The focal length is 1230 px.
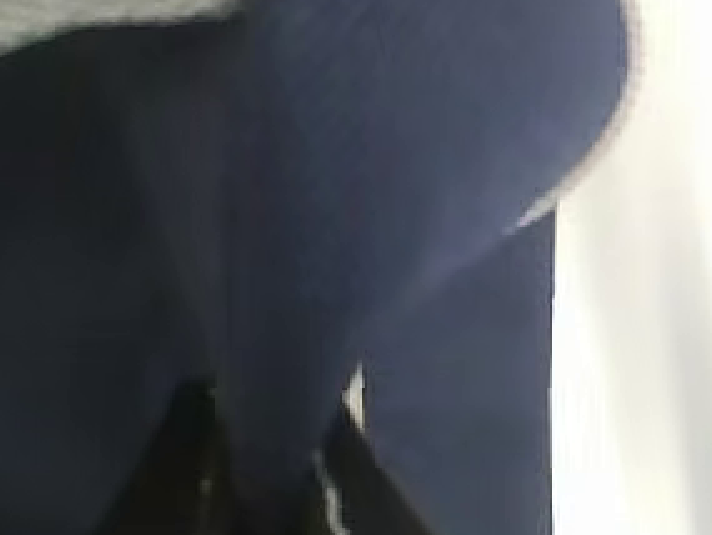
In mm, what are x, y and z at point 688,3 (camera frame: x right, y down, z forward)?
(153, -123, 584)

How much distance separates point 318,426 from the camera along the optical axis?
10.3 cm

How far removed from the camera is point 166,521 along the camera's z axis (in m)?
0.090

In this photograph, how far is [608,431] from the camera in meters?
0.554

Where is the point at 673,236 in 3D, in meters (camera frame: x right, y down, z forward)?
(0.143, -0.015, 0.585)

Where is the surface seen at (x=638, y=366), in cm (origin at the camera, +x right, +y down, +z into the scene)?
(12.3, 4.2, 56.9)

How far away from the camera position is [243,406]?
99 millimetres

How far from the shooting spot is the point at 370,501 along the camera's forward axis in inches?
3.74

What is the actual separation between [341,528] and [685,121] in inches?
20.72

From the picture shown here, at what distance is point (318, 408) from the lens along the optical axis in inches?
3.95

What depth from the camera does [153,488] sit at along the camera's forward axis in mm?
95

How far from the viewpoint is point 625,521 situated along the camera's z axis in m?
0.567

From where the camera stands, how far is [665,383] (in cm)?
58.5
